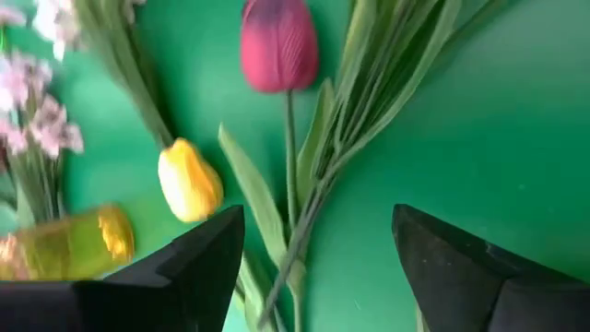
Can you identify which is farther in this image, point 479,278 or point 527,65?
point 527,65

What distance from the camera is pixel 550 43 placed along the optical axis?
0.101 metres

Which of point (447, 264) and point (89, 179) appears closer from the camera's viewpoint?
point (447, 264)

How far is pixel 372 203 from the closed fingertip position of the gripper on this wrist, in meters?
0.043

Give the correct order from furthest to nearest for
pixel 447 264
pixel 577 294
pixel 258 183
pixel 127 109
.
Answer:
pixel 127 109 > pixel 258 183 > pixel 447 264 > pixel 577 294

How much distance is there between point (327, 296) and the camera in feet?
0.543

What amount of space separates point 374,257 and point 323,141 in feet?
0.208

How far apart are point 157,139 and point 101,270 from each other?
0.423 ft

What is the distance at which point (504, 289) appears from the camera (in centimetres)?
5.9

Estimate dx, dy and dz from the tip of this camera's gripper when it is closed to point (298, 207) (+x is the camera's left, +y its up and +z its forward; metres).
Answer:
(0.008, -0.005, 0.047)

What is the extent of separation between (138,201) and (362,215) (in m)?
0.200

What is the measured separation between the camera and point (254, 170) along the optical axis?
16.9 centimetres

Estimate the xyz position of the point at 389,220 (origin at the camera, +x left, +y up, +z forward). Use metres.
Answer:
(-0.044, -0.026, 0.137)

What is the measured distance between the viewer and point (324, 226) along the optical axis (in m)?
0.158

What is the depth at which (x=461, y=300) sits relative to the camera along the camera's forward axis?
0.073 m

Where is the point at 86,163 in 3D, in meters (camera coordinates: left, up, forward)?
(0.208, 0.000, 0.295)

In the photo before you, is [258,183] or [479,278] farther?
[258,183]

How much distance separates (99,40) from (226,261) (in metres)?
0.198

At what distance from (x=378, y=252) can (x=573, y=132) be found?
0.089 metres

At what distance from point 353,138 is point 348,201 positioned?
0.110ft

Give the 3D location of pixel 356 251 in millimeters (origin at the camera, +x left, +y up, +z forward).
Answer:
(-32, -45, 152)

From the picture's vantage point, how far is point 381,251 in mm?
145

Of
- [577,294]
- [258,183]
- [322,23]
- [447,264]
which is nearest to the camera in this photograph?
[577,294]

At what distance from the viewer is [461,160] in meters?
0.118

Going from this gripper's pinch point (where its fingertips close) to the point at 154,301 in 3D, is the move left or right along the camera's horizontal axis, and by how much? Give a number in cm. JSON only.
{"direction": "left", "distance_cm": 3.3}

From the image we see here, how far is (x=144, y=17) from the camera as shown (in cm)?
20.5

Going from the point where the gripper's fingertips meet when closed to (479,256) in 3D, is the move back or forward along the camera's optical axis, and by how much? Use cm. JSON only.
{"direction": "back", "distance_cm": 4.2}
